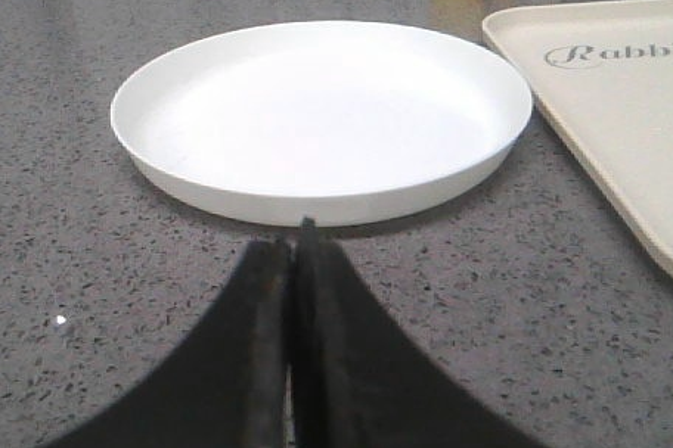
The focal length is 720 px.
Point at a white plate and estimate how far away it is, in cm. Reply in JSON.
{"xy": [323, 117], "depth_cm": 35.2}
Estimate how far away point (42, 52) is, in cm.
45.9
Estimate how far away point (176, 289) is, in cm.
23.9
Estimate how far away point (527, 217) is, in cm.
26.6
